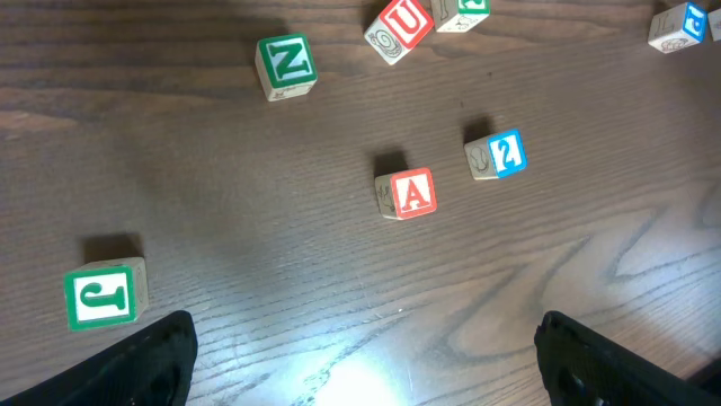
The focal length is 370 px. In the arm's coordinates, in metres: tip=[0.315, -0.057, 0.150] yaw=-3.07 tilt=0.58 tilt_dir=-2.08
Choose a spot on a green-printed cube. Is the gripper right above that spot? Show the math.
Green-printed cube: pixel (464, 20)
Where the gripper would land: (280, 257)
Error right in the picture ≈ 0.126 m
Error up in the picture ≈ 0.170 m
Picture right, in the arm's axes = (cos(yaw), sin(yaw)) = (cos(-3.07), sin(-3.07)) = (-0.997, -0.072)
Picture up, in the arm's axes = (-sin(yaw), cos(yaw)) = (0.072, -0.997)
Move = error right · picture right + error up · picture up = 0.126 · (-0.997, -0.072) + 0.170 · (0.072, -0.997) = (-0.113, -0.179) m
New position = tip + move = (0.315, -0.057) + (-0.113, -0.179) = (0.202, -0.236) m
Length of the move = √((-0.113)² + (-0.179)²) = 0.212 m
Lined up (within 0.02 m)? 0.212 ≥ 0.02, so no
